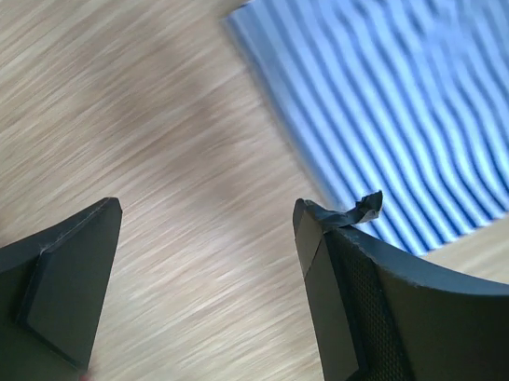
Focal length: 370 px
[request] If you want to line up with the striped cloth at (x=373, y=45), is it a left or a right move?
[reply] right
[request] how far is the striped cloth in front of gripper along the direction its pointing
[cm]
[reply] approx. 9.2 cm
